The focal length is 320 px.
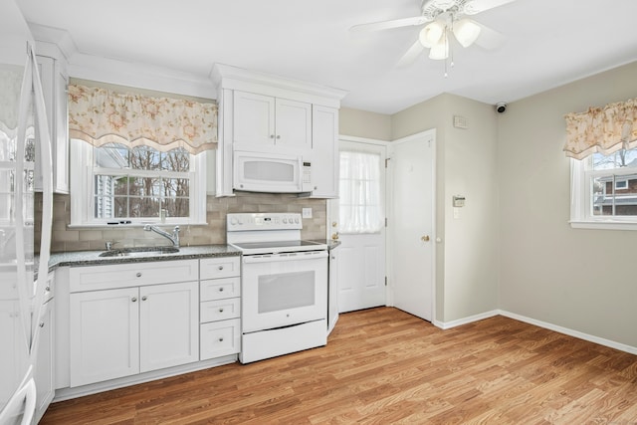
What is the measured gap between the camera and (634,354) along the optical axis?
102 inches

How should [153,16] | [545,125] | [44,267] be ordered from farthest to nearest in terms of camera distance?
1. [545,125]
2. [153,16]
3. [44,267]

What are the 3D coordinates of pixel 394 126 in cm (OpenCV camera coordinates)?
(95, -107, 396)

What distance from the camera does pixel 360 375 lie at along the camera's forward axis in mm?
2338

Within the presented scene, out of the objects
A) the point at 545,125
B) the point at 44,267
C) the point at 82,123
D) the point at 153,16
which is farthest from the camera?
the point at 545,125

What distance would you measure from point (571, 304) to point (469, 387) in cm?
164

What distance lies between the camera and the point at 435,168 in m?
3.36

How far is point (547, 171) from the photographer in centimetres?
318

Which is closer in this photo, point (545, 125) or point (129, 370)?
point (129, 370)

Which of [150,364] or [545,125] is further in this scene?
[545,125]

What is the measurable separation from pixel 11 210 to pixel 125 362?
1921 mm

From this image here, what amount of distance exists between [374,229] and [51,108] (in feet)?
10.5

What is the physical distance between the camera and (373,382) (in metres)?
2.24

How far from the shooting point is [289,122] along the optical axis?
2.96m

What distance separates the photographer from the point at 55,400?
2023 millimetres

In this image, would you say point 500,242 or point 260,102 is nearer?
point 260,102

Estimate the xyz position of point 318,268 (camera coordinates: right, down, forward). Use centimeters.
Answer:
(0, 49, 280)

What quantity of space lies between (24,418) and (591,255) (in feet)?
12.5

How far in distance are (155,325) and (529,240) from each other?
3.62 m

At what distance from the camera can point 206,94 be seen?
9.64ft

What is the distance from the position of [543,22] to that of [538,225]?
200 cm

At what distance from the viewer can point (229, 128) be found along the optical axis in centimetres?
273

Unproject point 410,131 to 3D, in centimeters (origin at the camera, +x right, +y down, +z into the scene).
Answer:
(107, -94, 370)
